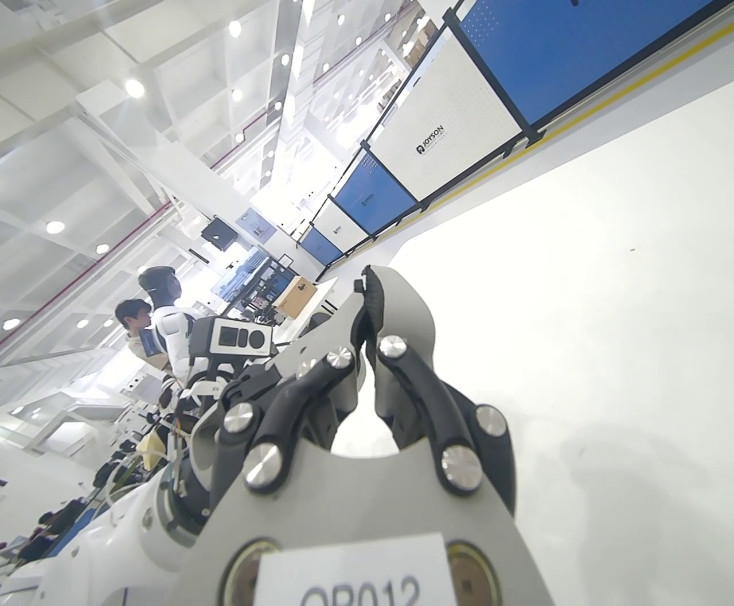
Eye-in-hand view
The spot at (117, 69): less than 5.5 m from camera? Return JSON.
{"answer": true}
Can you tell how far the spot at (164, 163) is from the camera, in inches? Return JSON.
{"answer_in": 121.3}
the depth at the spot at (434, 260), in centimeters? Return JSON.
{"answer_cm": 51.6}
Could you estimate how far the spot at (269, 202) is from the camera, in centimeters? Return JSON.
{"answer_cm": 522.8}
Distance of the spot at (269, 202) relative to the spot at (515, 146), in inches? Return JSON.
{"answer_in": 185.0}
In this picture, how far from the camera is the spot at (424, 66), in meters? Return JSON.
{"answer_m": 1.881}
